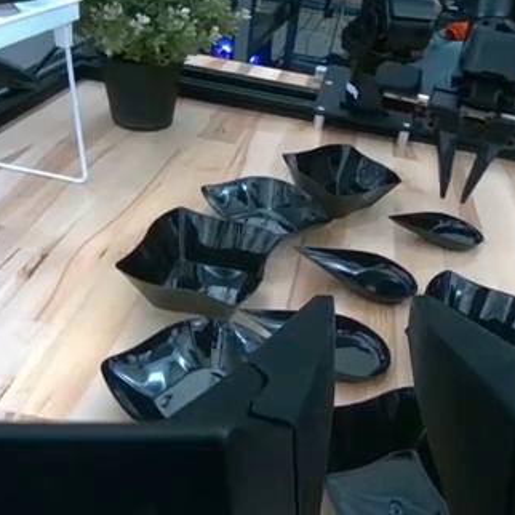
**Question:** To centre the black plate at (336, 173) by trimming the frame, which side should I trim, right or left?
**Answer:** Left

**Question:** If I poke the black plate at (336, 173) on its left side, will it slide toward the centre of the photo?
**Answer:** No

